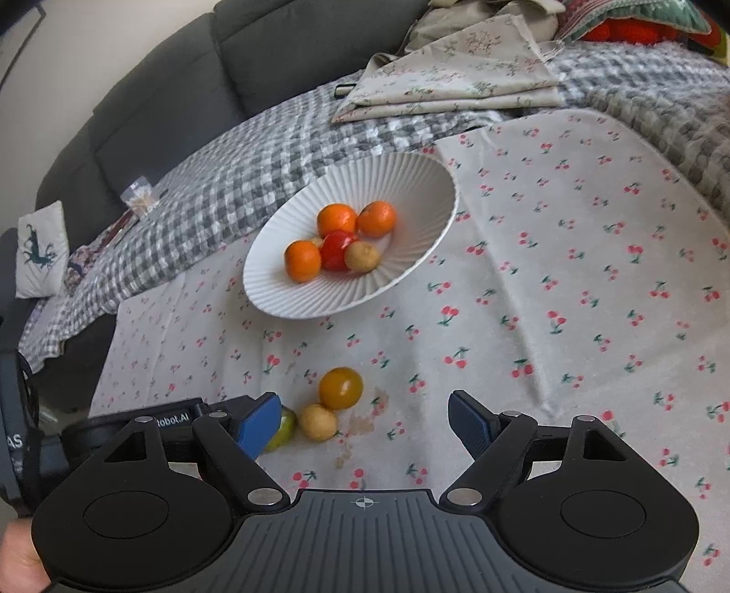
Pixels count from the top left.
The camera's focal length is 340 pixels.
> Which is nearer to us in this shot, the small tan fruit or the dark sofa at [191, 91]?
The small tan fruit
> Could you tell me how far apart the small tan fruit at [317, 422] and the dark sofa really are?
Roughly 0.993 m
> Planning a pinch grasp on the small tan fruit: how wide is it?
Roughly 0.027 m
